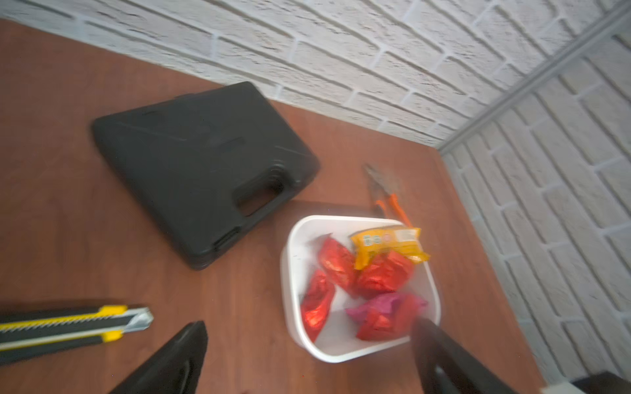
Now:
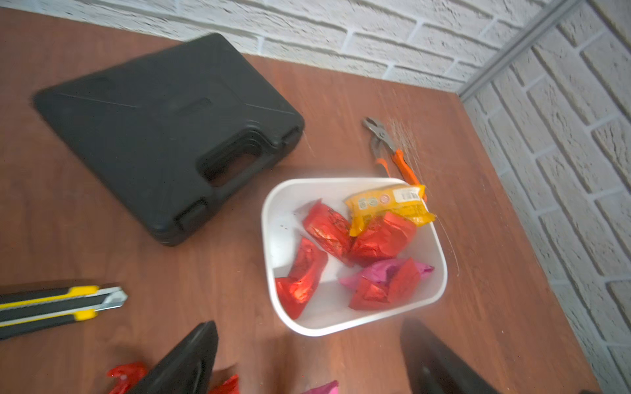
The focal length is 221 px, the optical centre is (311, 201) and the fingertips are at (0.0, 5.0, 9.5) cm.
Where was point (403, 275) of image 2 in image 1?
[406, 308]
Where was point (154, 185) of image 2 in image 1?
[195, 212]
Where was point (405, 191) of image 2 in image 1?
[404, 232]
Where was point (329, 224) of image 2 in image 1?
[338, 257]
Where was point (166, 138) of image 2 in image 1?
[206, 170]
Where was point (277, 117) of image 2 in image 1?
[299, 159]
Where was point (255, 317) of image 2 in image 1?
[270, 344]
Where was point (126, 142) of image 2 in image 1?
[172, 172]
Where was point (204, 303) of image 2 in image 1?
[223, 328]
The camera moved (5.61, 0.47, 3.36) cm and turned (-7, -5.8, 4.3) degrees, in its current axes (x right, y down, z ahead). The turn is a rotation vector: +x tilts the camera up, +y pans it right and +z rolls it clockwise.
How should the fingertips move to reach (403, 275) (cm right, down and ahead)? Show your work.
Match in image 1: (406, 308)
Lens distortion: small
Without the rotation = (406, 308) rotated by (7, 5.8, -4.3) degrees = (435, 273)
Shift in x = 435 - 403 = 32 px
Pixels from centre = 435 - 311 = 124 px
Depth = (focal length * move right - pixels from centre * move ahead) / shift = (221 * 5.61 - 124 * 3.36) / 32 = (1239.81 - 416.64) / 32 = 823.17 / 32 = 25.7 cm
Right of the camera: about 10.8 cm
Down from the camera: about 8.1 cm
Offset = (right, down, depth) - fingertips = (10.8, 8.1, 25.7) - (0.0, 5.0, 9.5) = (10.8, 3.1, 16.2) cm
Between the fingers? no
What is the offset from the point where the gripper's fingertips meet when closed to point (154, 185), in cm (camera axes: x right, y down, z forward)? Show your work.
Match in image 1: (195, 212)
Lens distortion: small
Without the rotation = (195, 212) rotated by (7, 5.8, -4.3) degrees = (222, 193)
Shift in x = 222 - 154 = 68 px
Pixels from centre = 222 - 311 = -89 px
Depth = (focal length * move right - pixels from centre * move ahead) / shift = (221 * 5.61 - (-89) * 3.36) / 68 = (1239.81 - (-299.04)) / 68 = 1538.85 / 68 = 22.6 cm
Right of the camera = (x - centre x) * depth / focal length = (154 - 311) * 22.6 / 221 = -16.1 cm
Down from the camera = (y - centre y) * depth / focal length = (185 - 201) * 22.6 / 221 = -1.6 cm
Offset = (right, down, depth) - fingertips = (-16.1, -1.6, 22.6) - (0.0, 5.0, 9.5) = (-16.1, -6.6, 13.1) cm
Between the fingers? no
